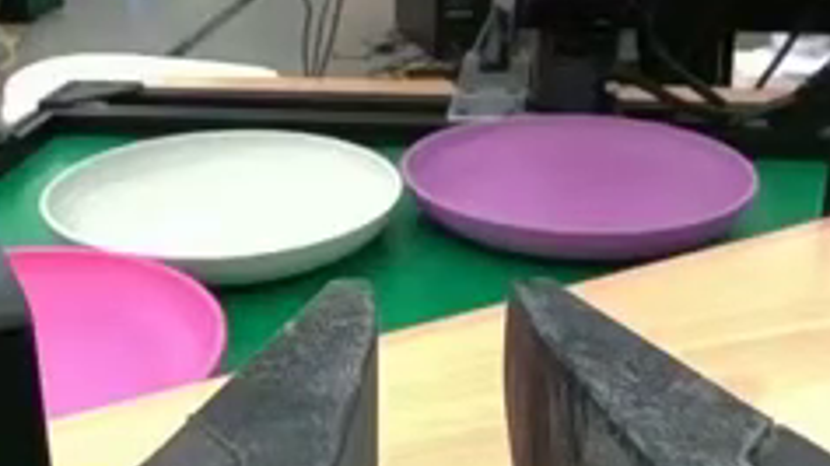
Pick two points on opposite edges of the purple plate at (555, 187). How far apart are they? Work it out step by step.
Physical span ≈ 18.8 cm
Endpoints: (411, 187), (754, 187)
Span in the image = 754 - 411 = 343 px
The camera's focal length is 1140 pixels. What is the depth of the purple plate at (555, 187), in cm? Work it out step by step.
Distance from the camera = focal length · physical span / span in the image = 1140 · 18.8 / 343 = 62.5 cm
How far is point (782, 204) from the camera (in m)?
0.646
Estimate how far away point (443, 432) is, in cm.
35.9
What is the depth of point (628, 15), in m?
0.735
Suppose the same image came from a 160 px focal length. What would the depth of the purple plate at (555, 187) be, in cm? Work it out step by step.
Distance from the camera = focal length · physical span / span in the image = 160 · 18.8 / 343 = 8.8 cm
